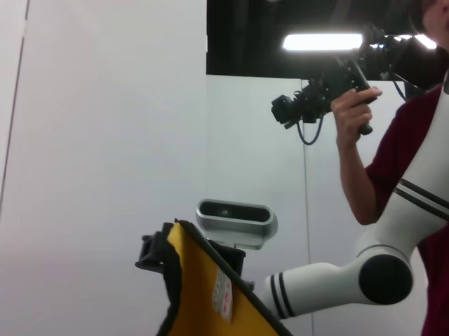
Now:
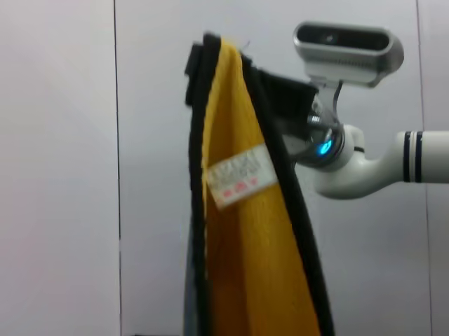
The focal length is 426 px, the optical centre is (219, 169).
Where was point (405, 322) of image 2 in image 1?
out of view
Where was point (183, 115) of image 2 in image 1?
[75, 212]
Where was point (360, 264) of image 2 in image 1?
out of view
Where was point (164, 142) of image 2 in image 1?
[50, 238]
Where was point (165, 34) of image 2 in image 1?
[66, 131]
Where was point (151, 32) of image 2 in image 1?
[51, 128]
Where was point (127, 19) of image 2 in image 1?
[28, 113]
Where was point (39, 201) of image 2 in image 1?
out of view
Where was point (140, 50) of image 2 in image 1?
[38, 143]
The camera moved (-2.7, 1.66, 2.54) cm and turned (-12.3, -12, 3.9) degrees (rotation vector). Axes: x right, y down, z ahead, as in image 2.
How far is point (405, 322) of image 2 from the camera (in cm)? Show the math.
Match in image 1: out of view, so can't triangulate
Depth by eye ≈ 83.4 cm
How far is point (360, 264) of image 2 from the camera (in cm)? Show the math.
Match in image 1: out of view, so can't triangulate
Depth by eye ≈ 83.1 cm
